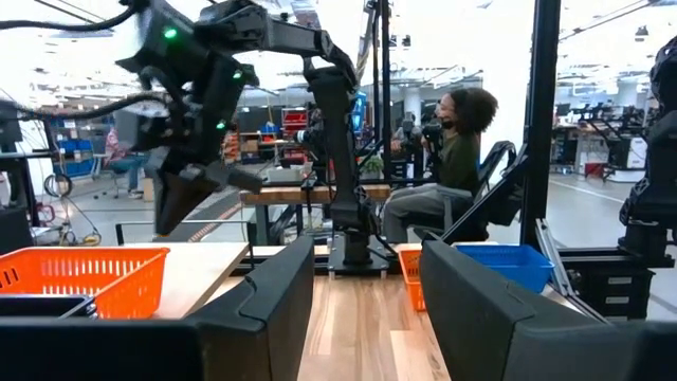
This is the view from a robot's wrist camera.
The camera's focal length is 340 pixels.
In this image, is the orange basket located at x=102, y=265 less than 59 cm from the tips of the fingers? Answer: yep
